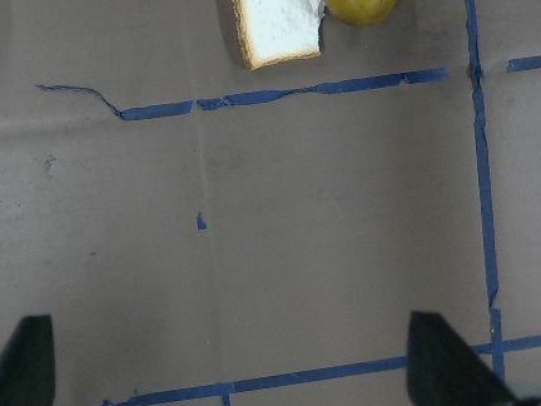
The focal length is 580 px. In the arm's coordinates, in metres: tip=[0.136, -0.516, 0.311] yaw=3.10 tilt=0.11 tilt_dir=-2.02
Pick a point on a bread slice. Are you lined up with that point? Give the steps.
Bread slice: pixel (278, 10)
Spot straight below the gripper: (184, 186)
Error right in the picture ≈ 0.075 m
Error up in the picture ≈ 0.137 m
Picture right, in the arm's axes = (cos(yaw), sin(yaw)) = (cos(3.10), sin(3.10)) = (-0.999, 0.042)
Picture up, in the arm's axes = (-sin(yaw), cos(yaw)) = (-0.042, -0.999)
Move = error right × picture right + error up × picture up = 0.075 × (-0.999, 0.042) + 0.137 × (-0.042, -0.999) = (-0.081, -0.134) m
Goal = tip + move = (0.136, -0.516) + (-0.081, -0.134) = (0.055, -0.650) m
Length of the move = √((-0.081)² + (-0.134)²) = 0.157 m
Lined up (within 0.02 m)? 0.157 ≥ 0.02, so no
